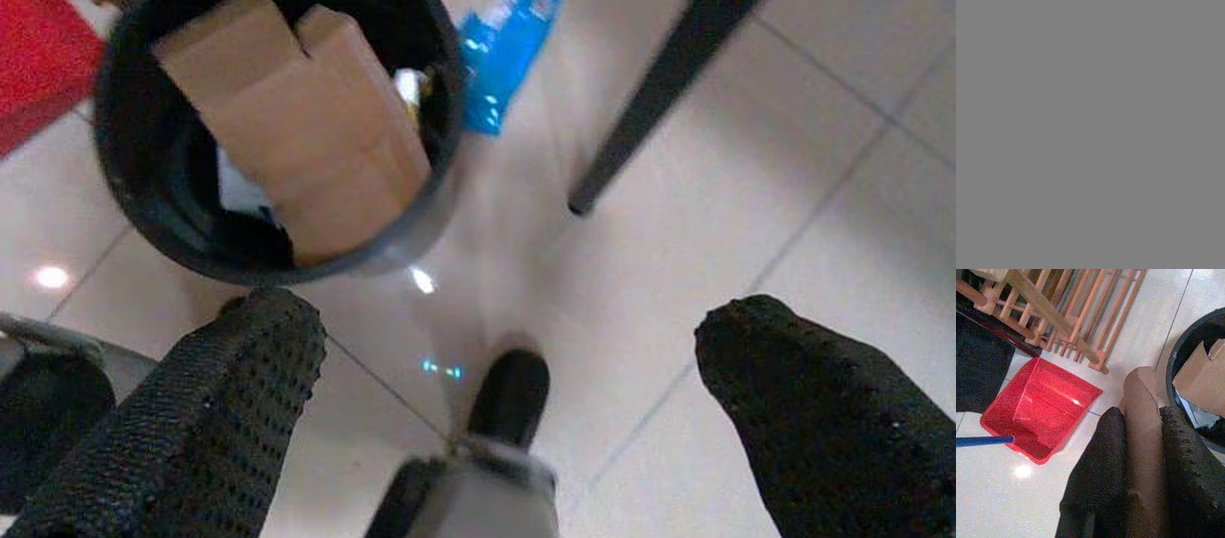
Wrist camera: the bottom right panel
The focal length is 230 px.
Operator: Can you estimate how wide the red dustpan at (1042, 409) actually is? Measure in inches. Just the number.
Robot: 9.8
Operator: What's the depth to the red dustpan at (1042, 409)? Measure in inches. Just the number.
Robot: 28.6
